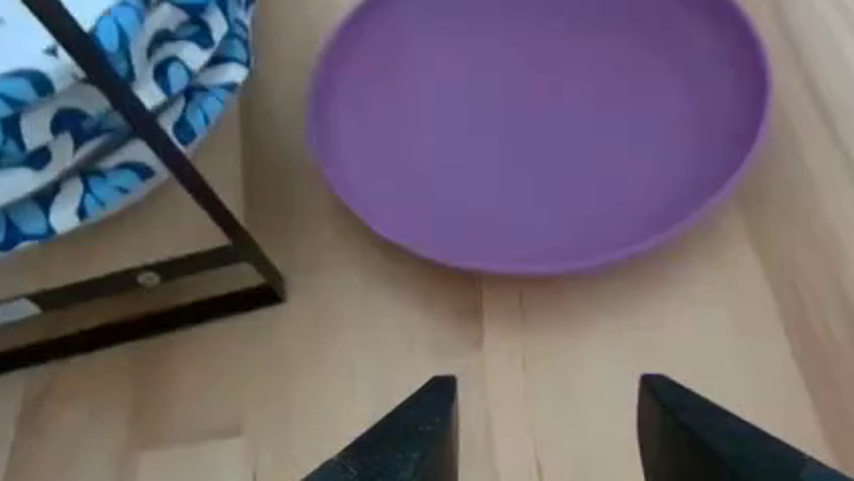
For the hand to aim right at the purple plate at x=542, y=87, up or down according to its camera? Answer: Up, toward the purple plate at x=542, y=87.
